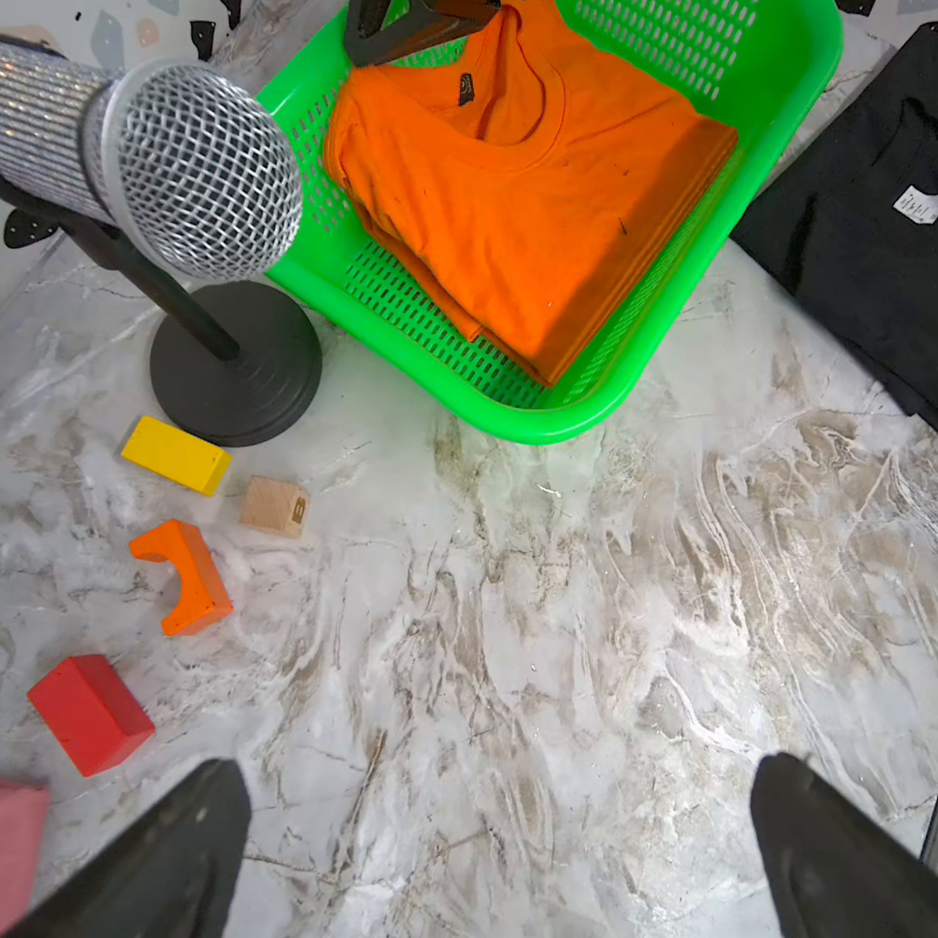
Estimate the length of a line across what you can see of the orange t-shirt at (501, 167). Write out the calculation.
True span: about 23.0 cm
Edge pixels: (418, 280), (592, 46)
Apparent span = sqrt((592 - 418)^2 + (280 - 46)^2) = 292 px
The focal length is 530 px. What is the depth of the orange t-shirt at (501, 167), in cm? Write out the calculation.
Distance = focal length * true span / apparent span = 530 * 23.0 / 292 = 41.7 cm
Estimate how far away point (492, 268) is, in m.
0.38
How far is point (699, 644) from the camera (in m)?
0.35
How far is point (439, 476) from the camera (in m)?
0.36
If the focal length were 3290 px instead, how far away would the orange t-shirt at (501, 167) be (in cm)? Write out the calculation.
Distance = focal length * true span / apparent span = 3290 * 23.0 / 292 = 259.1 cm
